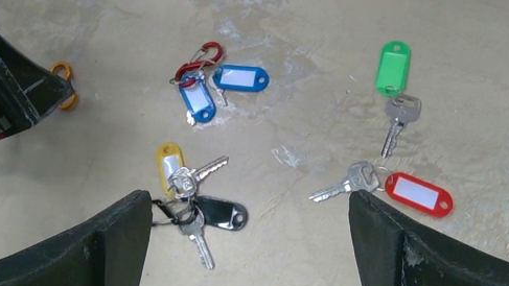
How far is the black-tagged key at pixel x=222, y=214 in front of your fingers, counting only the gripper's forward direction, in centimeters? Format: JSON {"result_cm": 8.8}
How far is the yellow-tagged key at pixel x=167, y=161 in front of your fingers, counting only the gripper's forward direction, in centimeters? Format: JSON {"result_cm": 13.5}
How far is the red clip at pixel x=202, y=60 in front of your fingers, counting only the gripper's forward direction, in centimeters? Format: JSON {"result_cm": 21.7}
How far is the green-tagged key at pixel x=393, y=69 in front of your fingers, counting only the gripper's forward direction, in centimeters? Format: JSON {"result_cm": 17.5}
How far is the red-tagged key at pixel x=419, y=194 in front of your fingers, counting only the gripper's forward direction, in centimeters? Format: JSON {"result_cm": 8.2}
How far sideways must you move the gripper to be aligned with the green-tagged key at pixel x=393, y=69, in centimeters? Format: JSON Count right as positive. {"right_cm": 11.3}
